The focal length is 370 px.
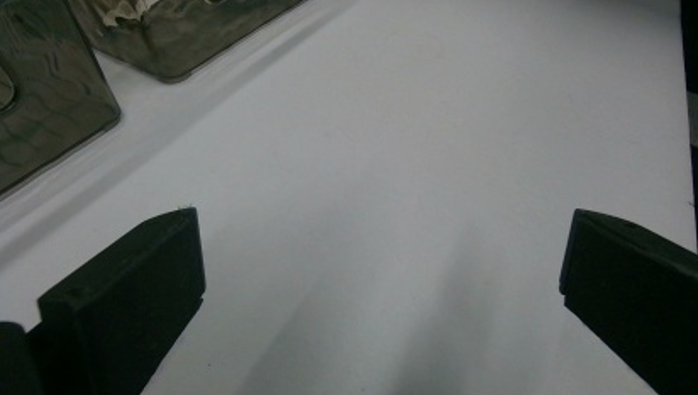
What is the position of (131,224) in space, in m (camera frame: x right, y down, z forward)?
(-0.088, 0.011, 0.148)

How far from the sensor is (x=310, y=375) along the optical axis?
0.393ft

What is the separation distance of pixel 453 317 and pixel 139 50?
203 mm

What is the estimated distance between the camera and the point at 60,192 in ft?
0.512

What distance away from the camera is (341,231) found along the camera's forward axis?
0.155 m

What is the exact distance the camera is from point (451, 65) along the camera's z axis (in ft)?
0.782

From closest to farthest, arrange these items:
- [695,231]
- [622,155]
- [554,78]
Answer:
[695,231]
[622,155]
[554,78]

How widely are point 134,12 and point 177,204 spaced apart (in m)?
0.097

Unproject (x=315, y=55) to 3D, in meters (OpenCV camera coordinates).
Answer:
(-0.021, -0.091, 0.235)

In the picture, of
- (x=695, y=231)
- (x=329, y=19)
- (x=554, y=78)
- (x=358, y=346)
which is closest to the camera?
(x=358, y=346)

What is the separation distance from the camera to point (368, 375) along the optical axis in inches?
4.76

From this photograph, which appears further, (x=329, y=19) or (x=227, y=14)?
(x=329, y=19)

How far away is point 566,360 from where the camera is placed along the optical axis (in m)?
0.128

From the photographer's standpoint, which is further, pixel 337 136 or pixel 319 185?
pixel 337 136

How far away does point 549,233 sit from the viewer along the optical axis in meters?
0.161

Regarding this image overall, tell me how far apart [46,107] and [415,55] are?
0.201 metres

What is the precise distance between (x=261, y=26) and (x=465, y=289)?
8.36 inches

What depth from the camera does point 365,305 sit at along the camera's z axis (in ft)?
0.444

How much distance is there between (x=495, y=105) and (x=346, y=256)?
0.135 meters

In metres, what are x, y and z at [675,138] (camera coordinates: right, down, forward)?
(0.186, -0.034, 0.208)

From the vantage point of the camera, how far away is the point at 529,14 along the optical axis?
293 mm

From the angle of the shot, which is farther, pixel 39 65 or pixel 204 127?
pixel 204 127

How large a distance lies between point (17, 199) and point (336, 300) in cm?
14.0
